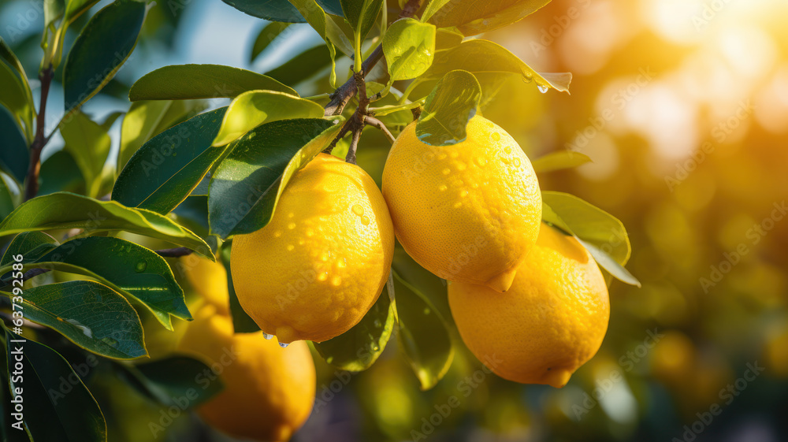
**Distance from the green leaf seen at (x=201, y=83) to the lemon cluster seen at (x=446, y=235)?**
around 0.131 m

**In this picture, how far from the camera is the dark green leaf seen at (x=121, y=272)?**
around 0.252 m

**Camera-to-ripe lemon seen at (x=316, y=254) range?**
around 0.237 m

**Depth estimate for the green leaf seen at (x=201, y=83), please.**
around 0.273 m

